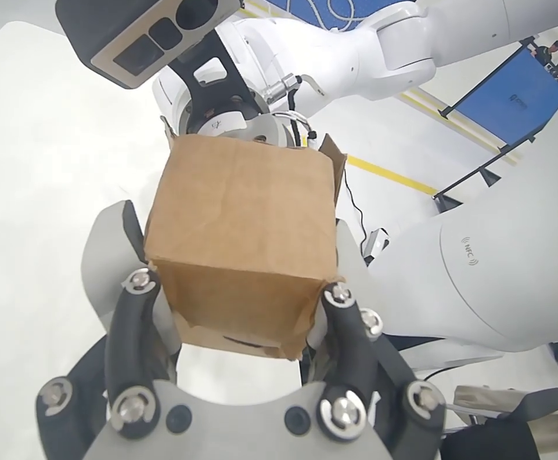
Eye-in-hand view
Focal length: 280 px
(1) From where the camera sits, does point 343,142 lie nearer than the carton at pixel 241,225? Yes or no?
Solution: No
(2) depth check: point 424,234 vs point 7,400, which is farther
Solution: Of point 424,234 and point 7,400, the one sitting further away is point 424,234.
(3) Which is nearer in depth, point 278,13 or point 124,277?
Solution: Of point 278,13 and point 124,277, the camera is closer to point 124,277.
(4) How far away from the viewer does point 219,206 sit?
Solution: From the lens, point 219,206 is about 109 mm away.
